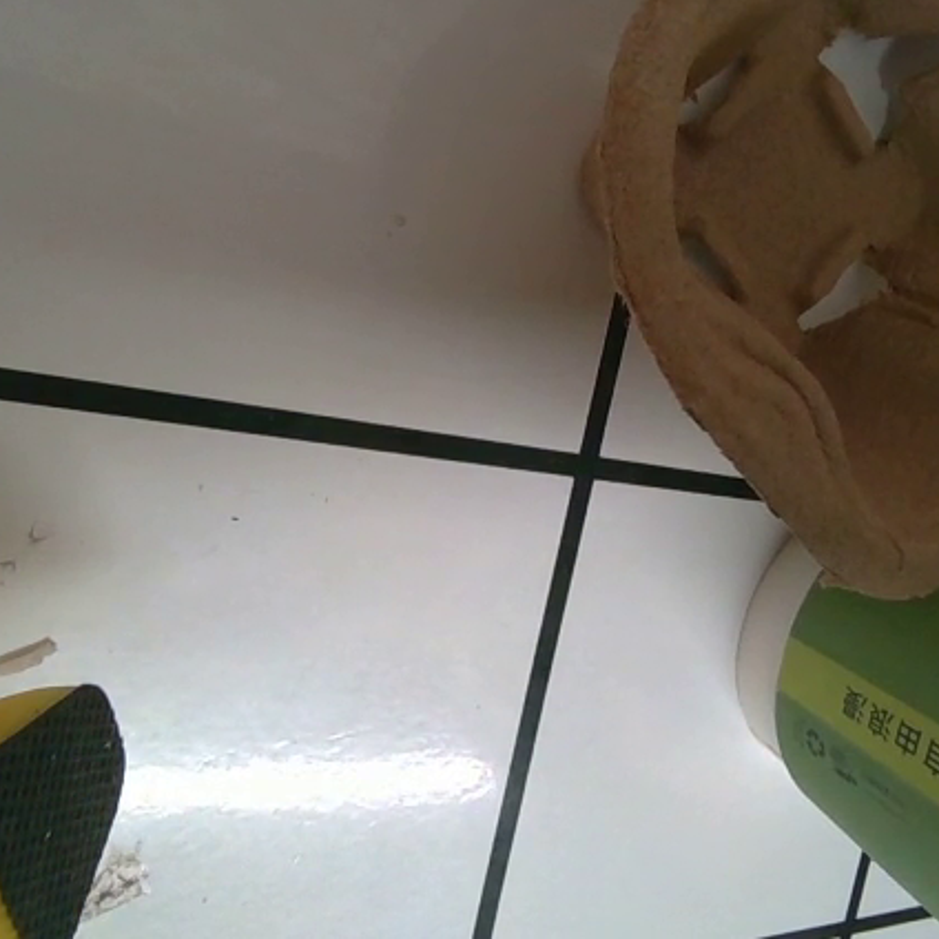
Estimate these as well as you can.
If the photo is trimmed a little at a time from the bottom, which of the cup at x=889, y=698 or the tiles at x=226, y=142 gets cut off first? The cup.
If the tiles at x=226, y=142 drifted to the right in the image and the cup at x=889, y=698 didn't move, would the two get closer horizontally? Yes.
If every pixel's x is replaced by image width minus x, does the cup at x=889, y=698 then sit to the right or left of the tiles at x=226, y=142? Left.
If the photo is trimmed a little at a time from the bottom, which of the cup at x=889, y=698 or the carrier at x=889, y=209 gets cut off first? The cup.
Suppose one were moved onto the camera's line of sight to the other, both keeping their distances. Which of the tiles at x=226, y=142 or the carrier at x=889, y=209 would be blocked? The carrier.
